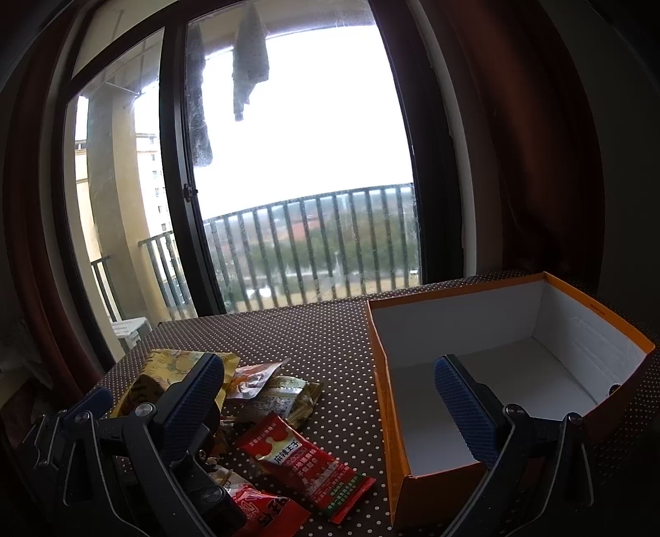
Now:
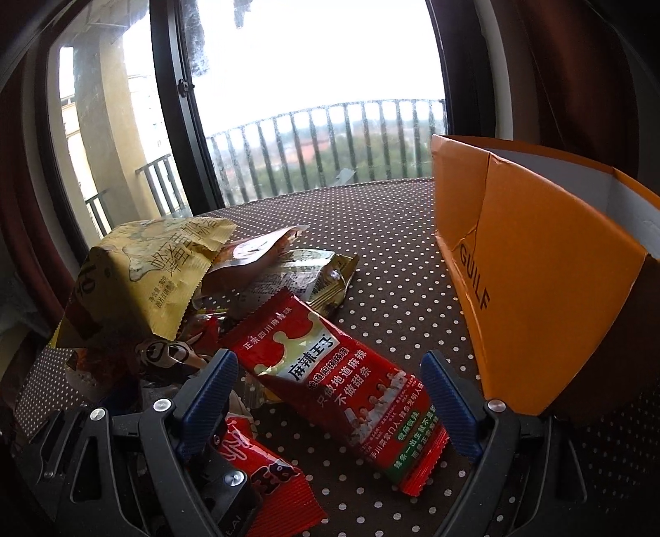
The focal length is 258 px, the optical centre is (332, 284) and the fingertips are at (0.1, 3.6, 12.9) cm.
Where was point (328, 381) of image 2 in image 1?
[294, 464]
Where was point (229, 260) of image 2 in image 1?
[237, 390]
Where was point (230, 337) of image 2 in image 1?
[242, 439]
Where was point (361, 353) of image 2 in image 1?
[313, 451]
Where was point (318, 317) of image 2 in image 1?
[291, 430]
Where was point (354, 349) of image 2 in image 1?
[310, 448]
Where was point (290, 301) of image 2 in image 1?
[276, 419]
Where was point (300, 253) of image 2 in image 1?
[283, 381]
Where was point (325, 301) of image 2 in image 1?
[298, 417]
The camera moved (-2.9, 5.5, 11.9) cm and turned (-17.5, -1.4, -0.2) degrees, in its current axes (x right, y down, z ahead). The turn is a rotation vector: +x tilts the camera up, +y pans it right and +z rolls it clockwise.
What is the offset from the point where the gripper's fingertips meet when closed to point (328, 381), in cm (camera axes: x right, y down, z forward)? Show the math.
Match in image 1: (294, 464)
Lens distortion: too large to triangulate
Depth ≈ 12.4 cm
Right of the camera ≈ -0.2 cm
Down from the camera ≈ 4.9 cm
From the fingertips = (right, down, depth) - fingertips = (-0.2, 4.9, 12.4) - (0.1, 3.6, 12.9) = (-0.3, 1.3, -0.5) cm
Between the fingers? maybe
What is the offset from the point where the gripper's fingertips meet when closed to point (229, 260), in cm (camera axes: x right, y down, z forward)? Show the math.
Match in image 1: (237, 390)
Lens distortion: too large to triangulate
Depth ≈ 18.2 cm
Right of the camera ≈ -7.7 cm
Down from the camera ≈ -1.9 cm
From the fingertips = (right, down, depth) - fingertips = (-7.7, -1.9, 18.2) - (0.1, 3.6, 12.9) = (-7.8, -5.5, 5.3) cm
Between the fingers? no
